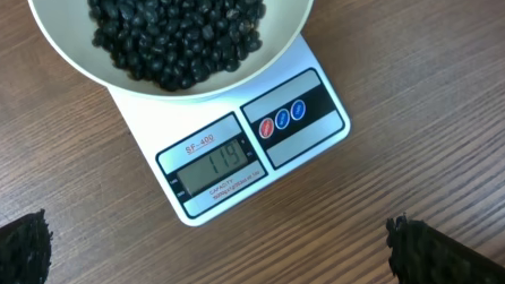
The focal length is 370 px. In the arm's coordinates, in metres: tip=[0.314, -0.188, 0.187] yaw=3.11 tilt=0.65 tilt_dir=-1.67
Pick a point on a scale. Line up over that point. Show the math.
Scale: pixel (219, 164)
Spot straight below the gripper: (213, 196)
Error right in the picture ≈ 0.003 m
Error up in the picture ≈ 0.024 m
Picture right, in the arm's axes = (cos(yaw), sin(yaw)) = (cos(3.11), sin(3.11)) = (-1.000, 0.032)
Picture up, in the arm's axes = (-sin(yaw), cos(yaw)) = (-0.032, -1.000)
Move = error right × picture right + error up × picture up = 0.003 × (-1.000, 0.032) + 0.024 × (-0.032, -1.000) = (-0.004, -0.024) m
Goal = tip + move = (0.314, -0.188) + (-0.004, -0.024) = (0.310, -0.212) m
Distance to move = √((-0.004)² + (-0.024)²) = 0.024 m
Lined up before moving (within 0.02 m)? 0.024 ≥ 0.02, so no
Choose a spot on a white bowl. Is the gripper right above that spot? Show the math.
White bowl: pixel (52, 15)
Spot straight below the gripper: (213, 196)
Error right in the picture ≈ -0.097 m
Error up in the picture ≈ 0.106 m
Picture right, in the arm's axes = (cos(yaw), sin(yaw)) = (cos(3.11), sin(3.11)) = (-1.000, 0.032)
Picture up, in the arm's axes = (-sin(yaw), cos(yaw)) = (-0.032, -1.000)
Move = error right × picture right + error up × picture up = -0.097 × (-1.000, 0.032) + 0.106 × (-0.032, -1.000) = (0.094, -0.109) m
Goal = tip + move = (0.314, -0.188) + (0.094, -0.109) = (0.408, -0.297) m
Distance to move = √(0.094² + (-0.109)²) = 0.144 m
Lined up (within 0.02 m)? 0.144 ≥ 0.02, so no
